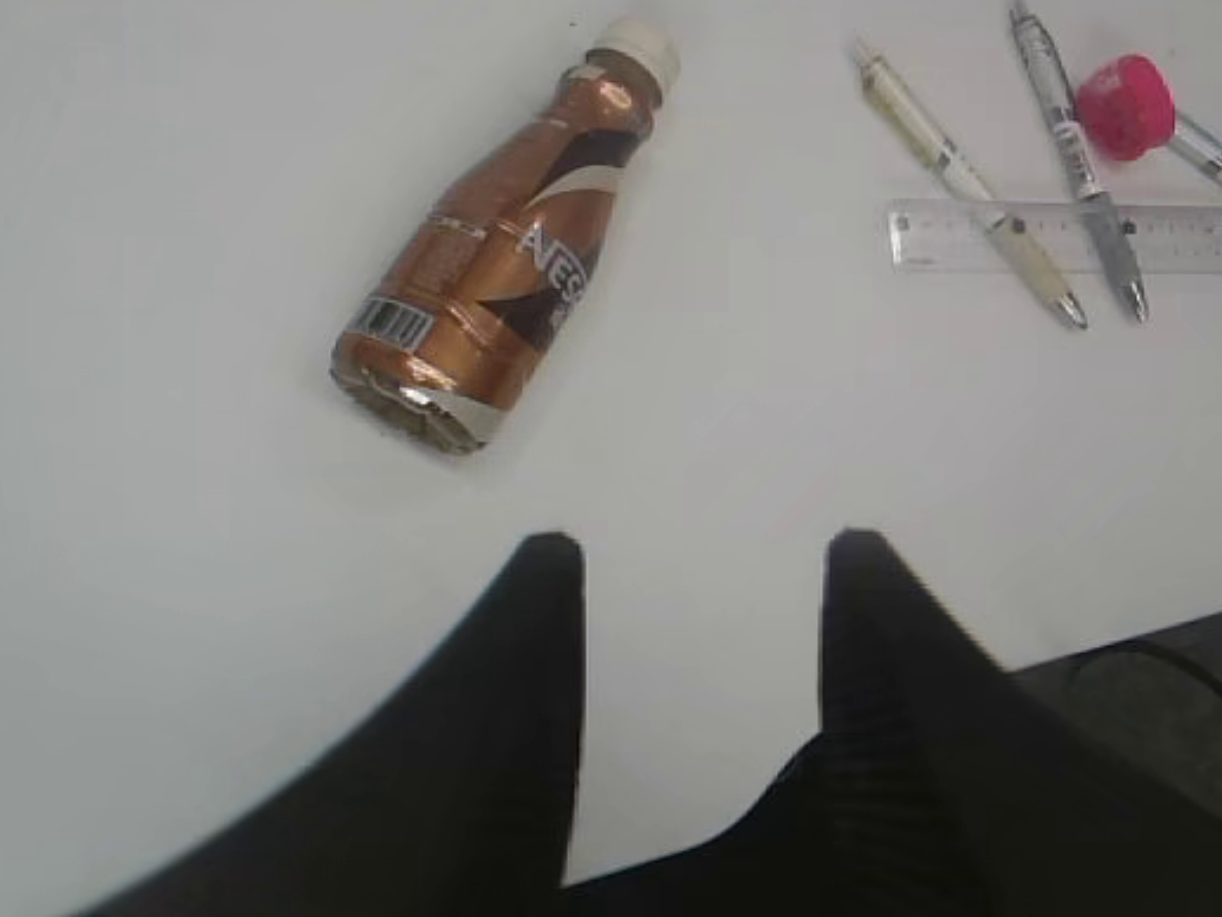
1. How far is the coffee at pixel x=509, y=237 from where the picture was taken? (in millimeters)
about 367 mm
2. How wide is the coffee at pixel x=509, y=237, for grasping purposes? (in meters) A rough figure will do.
about 0.05 m
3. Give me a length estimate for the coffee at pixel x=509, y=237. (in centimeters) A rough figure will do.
about 17 cm
